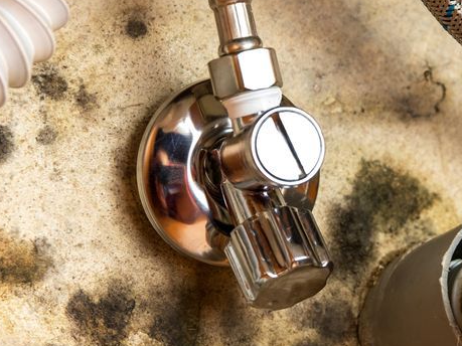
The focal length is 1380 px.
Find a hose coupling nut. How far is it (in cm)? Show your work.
Position in the image: (245, 71)
Endpoints: (212, 79), (278, 64)
Apparent size = sqrt((278 - 212)**2 + (79 - 64)**2) = 68 px
True size ~ 1.9 cm
Distance from the camera = focal length * true size / apparent size = 1380 * 1.9 / 68 = 38.6 cm
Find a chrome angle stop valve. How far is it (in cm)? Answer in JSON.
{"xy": [240, 178], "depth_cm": 39.4}
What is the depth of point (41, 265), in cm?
41.3
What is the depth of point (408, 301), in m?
0.428
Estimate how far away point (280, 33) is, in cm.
45.4
